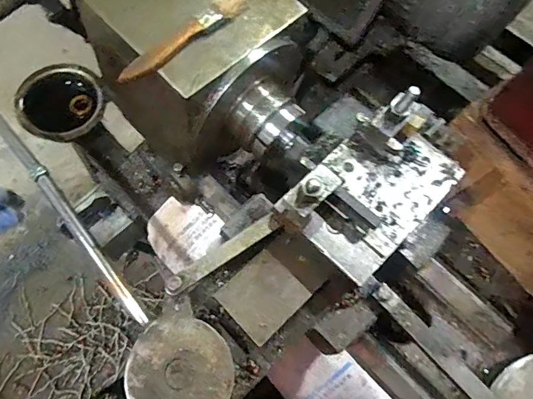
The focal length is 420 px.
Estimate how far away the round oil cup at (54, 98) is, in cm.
66.1
